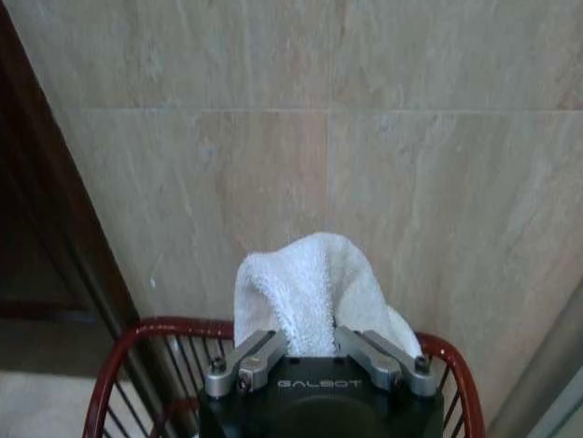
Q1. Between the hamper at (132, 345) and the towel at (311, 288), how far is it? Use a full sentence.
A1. The actual distance between the towel at (311, 288) and the hamper at (132, 345) is close to 303mm.

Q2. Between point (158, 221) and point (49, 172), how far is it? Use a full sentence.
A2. The actual distance between point (49, 172) and point (158, 221) is close to 96mm.

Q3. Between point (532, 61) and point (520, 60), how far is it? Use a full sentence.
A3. The actual distance between point (520, 60) and point (532, 61) is close to 8mm.

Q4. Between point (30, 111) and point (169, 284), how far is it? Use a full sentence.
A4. The actual distance between point (169, 284) and point (30, 111) is close to 184mm.

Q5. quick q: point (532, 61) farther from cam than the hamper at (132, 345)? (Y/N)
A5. N.

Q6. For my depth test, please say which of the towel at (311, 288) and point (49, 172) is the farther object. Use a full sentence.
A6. Of the towel at (311, 288) and point (49, 172), the one with the larger depth is point (49, 172).

